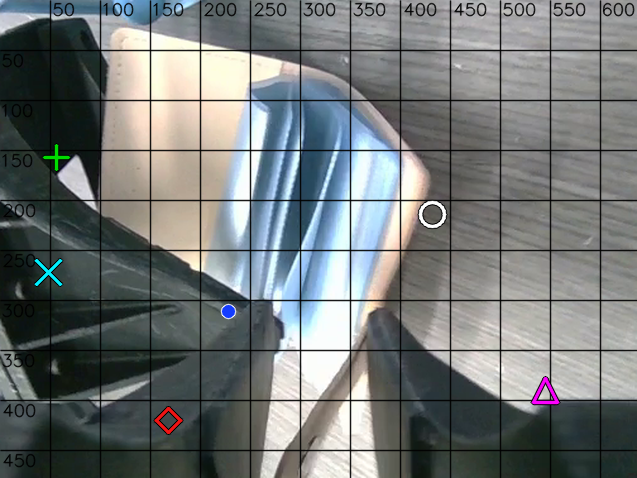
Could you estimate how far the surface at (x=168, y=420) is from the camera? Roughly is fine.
3 in
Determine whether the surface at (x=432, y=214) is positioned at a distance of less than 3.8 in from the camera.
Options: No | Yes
No
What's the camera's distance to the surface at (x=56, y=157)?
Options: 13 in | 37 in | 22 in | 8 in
8 in
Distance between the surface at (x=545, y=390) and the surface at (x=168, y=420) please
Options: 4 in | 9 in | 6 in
6 in
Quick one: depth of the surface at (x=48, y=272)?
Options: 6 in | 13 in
6 in
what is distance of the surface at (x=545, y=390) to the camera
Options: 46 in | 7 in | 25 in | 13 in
7 in
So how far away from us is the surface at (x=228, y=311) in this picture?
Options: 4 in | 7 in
7 in
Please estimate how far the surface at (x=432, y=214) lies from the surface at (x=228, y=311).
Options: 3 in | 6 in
3 in
